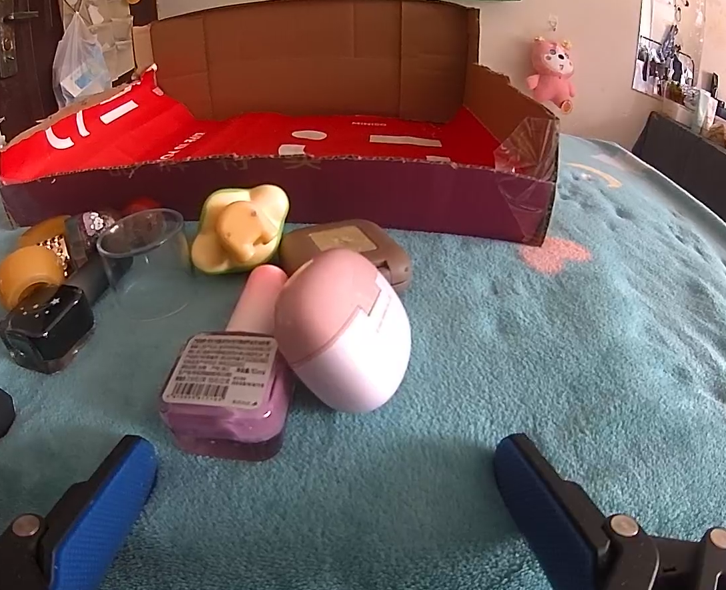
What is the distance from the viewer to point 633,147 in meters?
1.218

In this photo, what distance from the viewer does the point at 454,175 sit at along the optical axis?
18.4 centimetres

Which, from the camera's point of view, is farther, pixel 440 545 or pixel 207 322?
pixel 207 322

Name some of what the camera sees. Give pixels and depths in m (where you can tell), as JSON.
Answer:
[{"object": "green-yellow toy", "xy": [239, 230], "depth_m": 0.152}, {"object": "clear cup", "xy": [143, 260]}, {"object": "pink egg-shaped case", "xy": [346, 330], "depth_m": 0.106}, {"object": "purple bottle", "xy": [226, 394], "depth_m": 0.100}, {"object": "box", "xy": [322, 191], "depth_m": 0.198}]

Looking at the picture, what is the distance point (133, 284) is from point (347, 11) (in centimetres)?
36.0

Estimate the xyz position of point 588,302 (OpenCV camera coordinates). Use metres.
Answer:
(0.106, 0.002, 0.171)

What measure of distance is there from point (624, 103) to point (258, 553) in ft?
5.332

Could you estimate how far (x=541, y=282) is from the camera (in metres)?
0.184

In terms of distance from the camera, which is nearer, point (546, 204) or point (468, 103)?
point (546, 204)

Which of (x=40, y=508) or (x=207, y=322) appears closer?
(x=40, y=508)

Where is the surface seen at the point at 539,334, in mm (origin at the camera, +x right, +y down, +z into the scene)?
(71, 15, 152)

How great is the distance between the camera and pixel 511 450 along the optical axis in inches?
3.82

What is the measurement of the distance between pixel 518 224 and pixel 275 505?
177 millimetres

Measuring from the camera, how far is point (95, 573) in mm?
56

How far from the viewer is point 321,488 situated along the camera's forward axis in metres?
0.098

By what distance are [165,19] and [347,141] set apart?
26.9 cm

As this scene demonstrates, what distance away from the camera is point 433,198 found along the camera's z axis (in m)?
0.197

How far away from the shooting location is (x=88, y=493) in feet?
0.218
